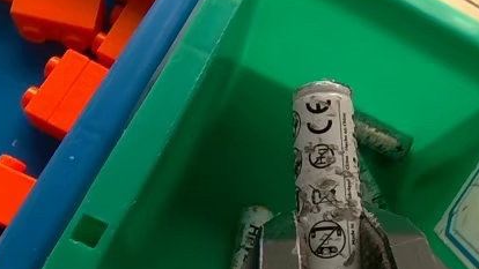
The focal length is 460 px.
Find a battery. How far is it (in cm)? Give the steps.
Position in the image: (325, 149)
Opposite edges: (297, 192), (359, 190)
Size in pixels = √((359 - 297)² + (192 - 190)²) = 62 px
Actual size ≈ 1.4 cm
Depth = focal length · actual size / size in pixels = 460 · 1.4 / 62 = 10.4 cm
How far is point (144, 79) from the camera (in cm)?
13.8
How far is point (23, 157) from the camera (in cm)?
17.7
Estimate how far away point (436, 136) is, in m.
0.210
